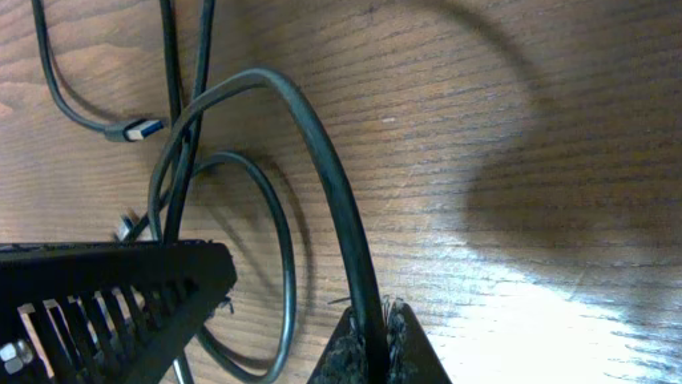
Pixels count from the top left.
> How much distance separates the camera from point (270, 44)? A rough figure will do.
Depth: 16 cm.
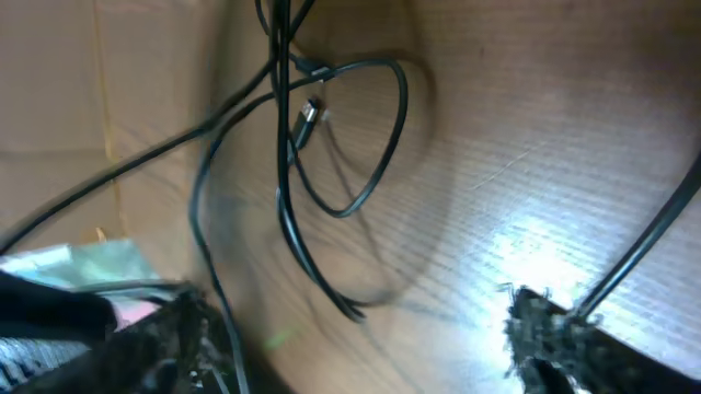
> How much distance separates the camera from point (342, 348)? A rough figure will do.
Depth: 29 cm.
